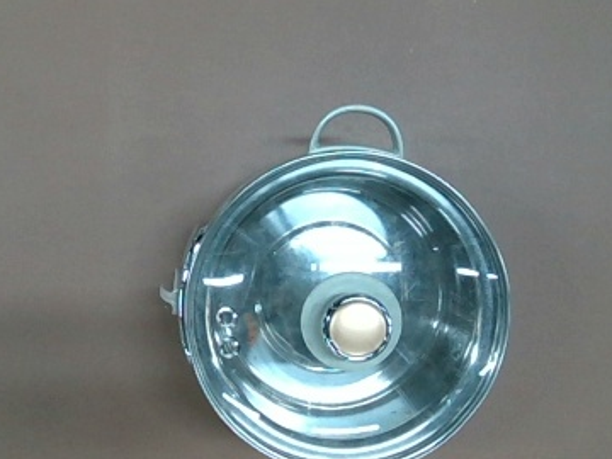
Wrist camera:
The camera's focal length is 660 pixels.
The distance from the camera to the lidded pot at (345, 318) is 0.431 m.
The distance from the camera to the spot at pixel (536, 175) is 0.630 m.
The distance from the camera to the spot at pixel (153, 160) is 0.600 m.
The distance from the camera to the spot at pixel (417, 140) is 0.619 m.
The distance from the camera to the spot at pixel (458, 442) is 0.631 m.
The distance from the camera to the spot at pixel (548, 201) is 0.631 m.
